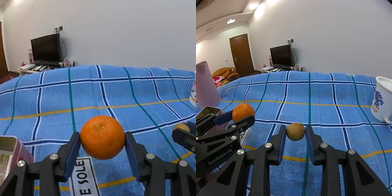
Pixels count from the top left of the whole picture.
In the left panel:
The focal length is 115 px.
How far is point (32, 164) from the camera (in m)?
0.068
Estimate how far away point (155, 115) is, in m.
0.233
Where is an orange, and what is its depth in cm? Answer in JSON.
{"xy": [102, 139], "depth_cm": 10.0}
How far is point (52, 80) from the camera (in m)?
0.269
